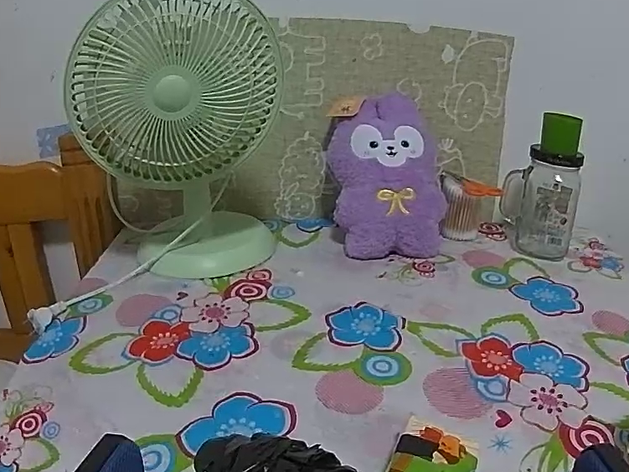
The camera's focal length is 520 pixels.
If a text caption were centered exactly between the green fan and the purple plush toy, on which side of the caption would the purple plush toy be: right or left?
right
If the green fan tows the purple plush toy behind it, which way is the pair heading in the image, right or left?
left
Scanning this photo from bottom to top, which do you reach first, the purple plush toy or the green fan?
the purple plush toy
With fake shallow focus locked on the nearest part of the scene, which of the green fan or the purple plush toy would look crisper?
the green fan
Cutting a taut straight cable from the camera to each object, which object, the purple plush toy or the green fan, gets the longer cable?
the purple plush toy
